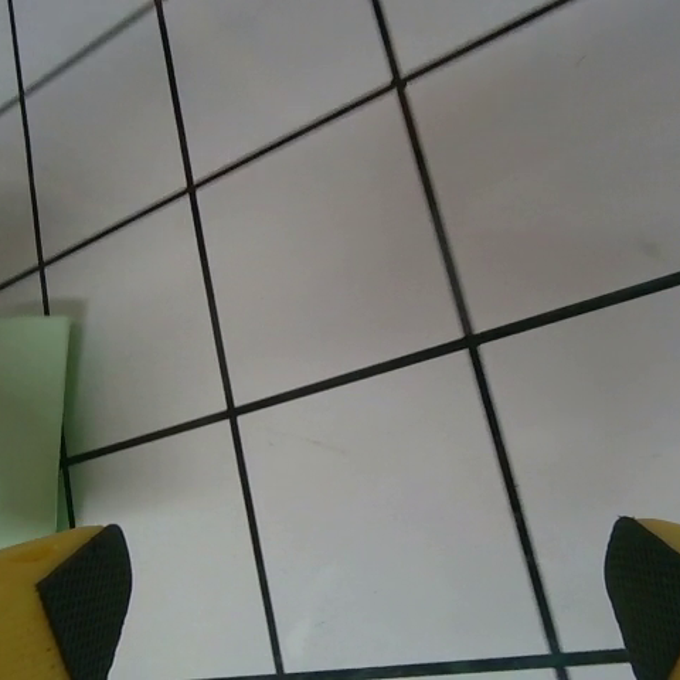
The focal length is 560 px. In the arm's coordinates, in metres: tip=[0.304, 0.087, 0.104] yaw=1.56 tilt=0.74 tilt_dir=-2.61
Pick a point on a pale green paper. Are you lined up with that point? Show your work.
Pale green paper: pixel (7, 388)
Where the gripper would land if it went straight down: (494, 492)
Error right in the image ~ -0.243 m
Error up in the image ~ 0.043 m
Image right, in the arm's axes = (cos(yaw), sin(yaw)) = (cos(1.56), sin(1.56)) = (0.011, 1.000)
Image up, in the arm's axes = (-sin(yaw), cos(yaw)) = (-1.000, 0.011)
Move = error right * image right + error up * image up = -0.243 * (0.011, 1.000) + 0.043 * (-1.000, 0.011) = (-0.046, -0.243) m
Target = tip + move = (0.304, 0.087) + (-0.046, -0.243) = (0.258, -0.156) m
Distance to move = sqrt((-0.046)**2 + (-0.243)**2) = 0.247 m
Lined up (within 0.02 m)? 0.247 >= 0.02, so no
